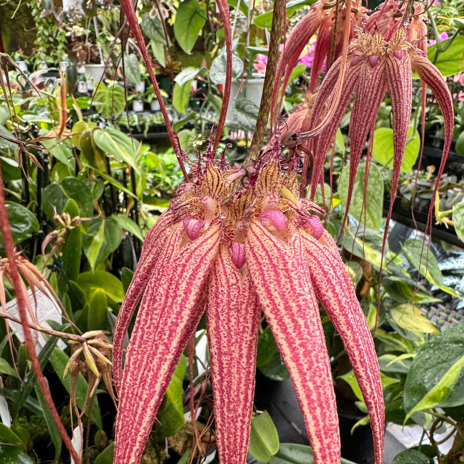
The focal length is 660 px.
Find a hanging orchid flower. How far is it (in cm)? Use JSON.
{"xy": [370, 92], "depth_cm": 50.9}
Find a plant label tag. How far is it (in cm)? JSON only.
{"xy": [40, 316], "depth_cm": 77.2}
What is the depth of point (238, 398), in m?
0.410
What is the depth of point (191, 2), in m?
0.909
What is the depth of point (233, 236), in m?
0.431
